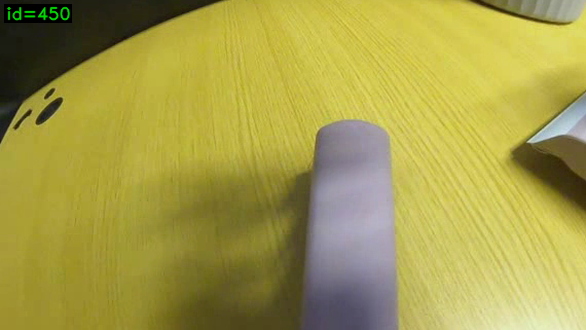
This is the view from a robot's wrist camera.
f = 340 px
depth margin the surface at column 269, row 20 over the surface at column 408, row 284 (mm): 177
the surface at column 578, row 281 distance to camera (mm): 118
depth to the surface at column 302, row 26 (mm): 297
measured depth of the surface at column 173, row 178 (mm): 208
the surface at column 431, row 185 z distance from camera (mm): 170
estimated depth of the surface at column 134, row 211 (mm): 200
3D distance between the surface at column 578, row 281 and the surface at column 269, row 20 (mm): 365
